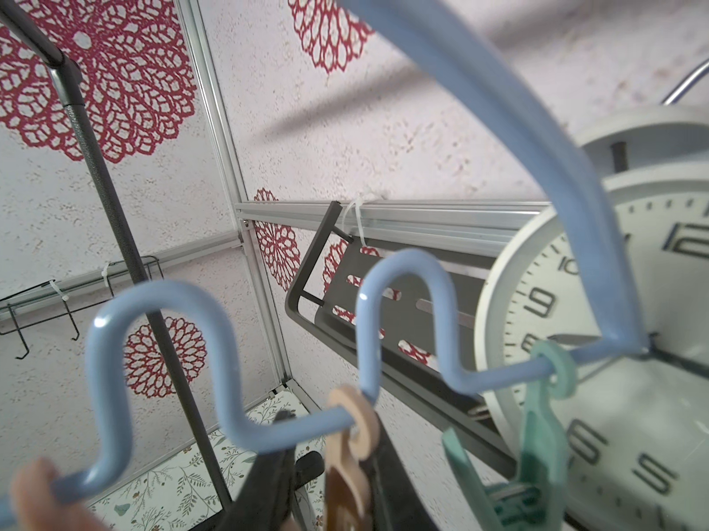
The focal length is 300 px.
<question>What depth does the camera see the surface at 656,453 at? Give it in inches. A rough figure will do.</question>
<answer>4 inches</answer>
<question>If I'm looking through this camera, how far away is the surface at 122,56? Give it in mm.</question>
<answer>500 millimeters</answer>
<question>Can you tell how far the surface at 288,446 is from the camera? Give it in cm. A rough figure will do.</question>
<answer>7 centimeters</answer>
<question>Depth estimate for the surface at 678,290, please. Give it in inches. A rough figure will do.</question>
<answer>4 inches</answer>
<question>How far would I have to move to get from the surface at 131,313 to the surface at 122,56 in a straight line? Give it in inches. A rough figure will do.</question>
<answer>27 inches</answer>
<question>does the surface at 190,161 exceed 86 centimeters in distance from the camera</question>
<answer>no</answer>
